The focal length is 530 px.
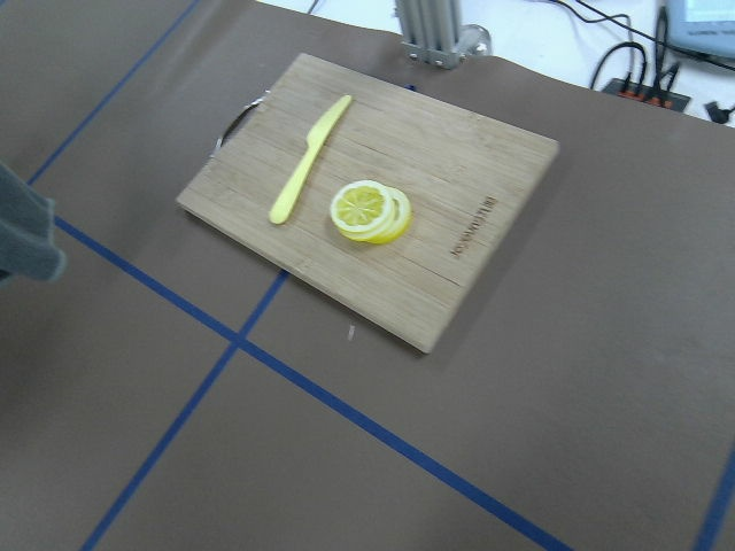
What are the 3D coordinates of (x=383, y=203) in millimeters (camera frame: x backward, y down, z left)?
(-494, -65, -13)

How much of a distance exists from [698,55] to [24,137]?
83.7cm

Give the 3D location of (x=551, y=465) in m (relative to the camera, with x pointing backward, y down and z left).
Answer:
(-0.394, 0.143, -0.136)

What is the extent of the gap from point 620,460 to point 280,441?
0.873 feet

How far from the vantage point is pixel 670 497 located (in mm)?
368

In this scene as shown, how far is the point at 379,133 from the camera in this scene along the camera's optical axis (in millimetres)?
559

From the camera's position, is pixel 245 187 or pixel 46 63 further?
pixel 46 63

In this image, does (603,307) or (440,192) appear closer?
(603,307)

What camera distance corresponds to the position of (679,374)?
40.1 centimetres

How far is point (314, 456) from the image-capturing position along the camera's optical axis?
17.29 inches

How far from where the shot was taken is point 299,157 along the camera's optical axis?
1.872 ft

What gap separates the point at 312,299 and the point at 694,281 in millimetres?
327

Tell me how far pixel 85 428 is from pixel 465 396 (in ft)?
1.169

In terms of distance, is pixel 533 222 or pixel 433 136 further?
pixel 433 136

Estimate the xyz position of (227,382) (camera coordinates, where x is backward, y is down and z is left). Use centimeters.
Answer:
(-48.8, 10.0, 13.0)

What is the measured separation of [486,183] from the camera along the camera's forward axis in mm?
501

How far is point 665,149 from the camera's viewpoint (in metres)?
0.488

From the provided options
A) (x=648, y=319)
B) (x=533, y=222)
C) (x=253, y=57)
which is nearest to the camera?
(x=648, y=319)

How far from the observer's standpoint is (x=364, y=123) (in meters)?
0.571

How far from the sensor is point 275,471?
441mm

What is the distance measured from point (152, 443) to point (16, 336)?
223mm

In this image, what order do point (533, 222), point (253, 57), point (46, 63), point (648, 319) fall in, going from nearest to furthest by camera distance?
point (648, 319), point (533, 222), point (253, 57), point (46, 63)

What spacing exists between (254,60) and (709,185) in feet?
1.757
